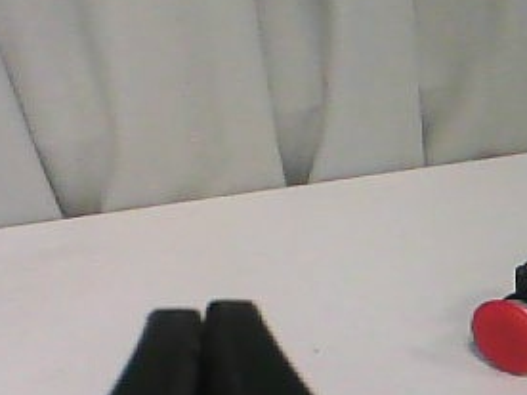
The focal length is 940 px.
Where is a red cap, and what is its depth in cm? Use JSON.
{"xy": [508, 327], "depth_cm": 43.6}
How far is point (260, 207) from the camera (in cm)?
64.2
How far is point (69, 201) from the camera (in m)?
0.662
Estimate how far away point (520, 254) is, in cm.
54.8
